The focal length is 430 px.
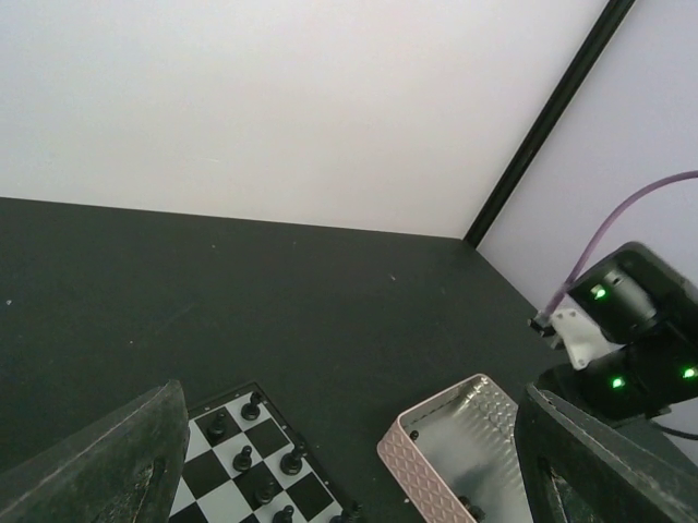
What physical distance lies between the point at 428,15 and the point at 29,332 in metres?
0.654

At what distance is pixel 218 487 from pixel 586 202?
0.785m

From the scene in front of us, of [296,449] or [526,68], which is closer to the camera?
[296,449]

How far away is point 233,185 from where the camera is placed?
685 mm

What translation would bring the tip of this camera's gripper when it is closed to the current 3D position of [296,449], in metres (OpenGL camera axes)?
(-0.047, -0.123, -0.263)

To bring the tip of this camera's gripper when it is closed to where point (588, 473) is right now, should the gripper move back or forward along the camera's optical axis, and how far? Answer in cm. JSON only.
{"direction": "back", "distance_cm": 2.9}

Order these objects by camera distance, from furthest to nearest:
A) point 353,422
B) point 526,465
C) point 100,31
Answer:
point 100,31 > point 353,422 > point 526,465

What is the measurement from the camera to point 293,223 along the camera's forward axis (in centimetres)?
78.1

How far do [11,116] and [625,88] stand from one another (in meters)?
0.938

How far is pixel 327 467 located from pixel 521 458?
13.72 inches

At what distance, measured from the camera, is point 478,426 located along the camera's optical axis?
51.7 cm

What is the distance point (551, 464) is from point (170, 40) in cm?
60.2

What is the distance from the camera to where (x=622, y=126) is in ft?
2.484

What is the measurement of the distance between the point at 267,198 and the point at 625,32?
701mm

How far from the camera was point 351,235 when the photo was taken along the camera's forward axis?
79.4 cm

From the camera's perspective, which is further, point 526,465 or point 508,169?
point 508,169

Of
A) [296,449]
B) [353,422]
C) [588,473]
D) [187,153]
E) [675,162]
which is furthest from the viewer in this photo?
[675,162]

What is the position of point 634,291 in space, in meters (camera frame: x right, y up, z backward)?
(0.208, -0.020, -0.311)

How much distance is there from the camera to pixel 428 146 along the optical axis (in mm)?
802

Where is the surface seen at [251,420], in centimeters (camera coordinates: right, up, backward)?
(-9.2, -14.4, -39.4)

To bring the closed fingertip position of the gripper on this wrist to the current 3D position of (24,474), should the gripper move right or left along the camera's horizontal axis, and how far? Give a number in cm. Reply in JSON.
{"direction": "left", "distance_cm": 4.4}

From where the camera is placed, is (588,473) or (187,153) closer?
(588,473)

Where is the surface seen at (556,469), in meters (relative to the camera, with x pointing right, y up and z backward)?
(0.038, -0.038, -0.078)

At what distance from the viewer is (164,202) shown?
652 mm

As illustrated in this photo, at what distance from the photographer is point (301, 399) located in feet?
1.495

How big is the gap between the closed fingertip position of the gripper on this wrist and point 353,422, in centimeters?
38.5

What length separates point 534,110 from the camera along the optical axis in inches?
33.79
